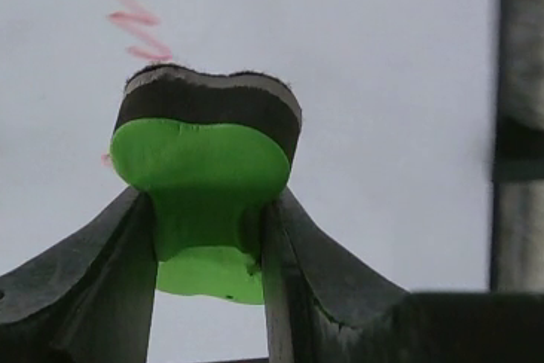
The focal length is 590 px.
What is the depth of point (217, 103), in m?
0.112
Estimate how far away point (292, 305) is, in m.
0.033
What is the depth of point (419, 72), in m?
0.255
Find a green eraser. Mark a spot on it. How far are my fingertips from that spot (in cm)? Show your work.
Where the fingertips would meet: at (211, 184), depth ≈ 14.9 cm
Green eraser: at (205, 143), depth ≈ 11.2 cm
Ahead = object depth - fingertip depth = 11.2 - 14.9 = -3.7 cm
Right of the fingertips ≈ 0.0 cm
Down from the fingertips ≈ -1.2 cm
Total distance = sqrt(ahead^2 + right^2 + down^2) = sqrt((-3.7)^2 + 0.0^2 + (-1.2)^2) = 3.9 cm
